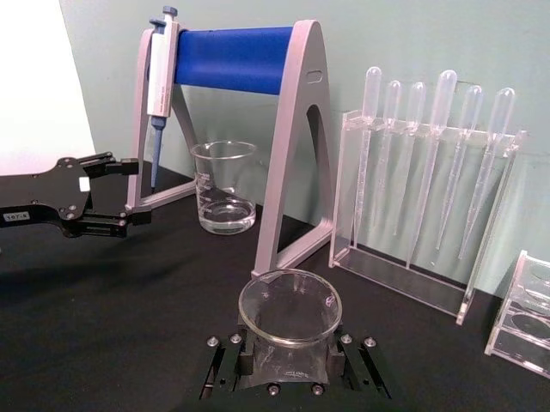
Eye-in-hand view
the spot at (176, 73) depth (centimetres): 44.8
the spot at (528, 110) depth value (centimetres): 29.9
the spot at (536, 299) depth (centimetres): 32.0
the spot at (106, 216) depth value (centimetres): 30.1
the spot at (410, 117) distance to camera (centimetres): 32.1
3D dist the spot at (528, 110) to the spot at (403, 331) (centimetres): 23.1
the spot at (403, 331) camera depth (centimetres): 32.0
